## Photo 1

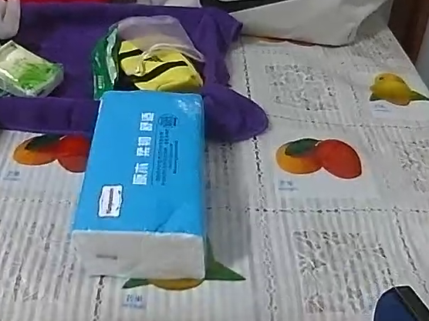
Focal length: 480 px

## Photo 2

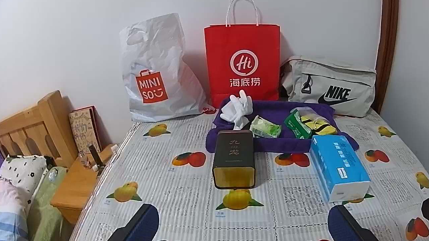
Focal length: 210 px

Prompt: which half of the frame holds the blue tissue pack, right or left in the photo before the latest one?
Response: left

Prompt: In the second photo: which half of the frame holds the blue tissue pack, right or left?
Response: right

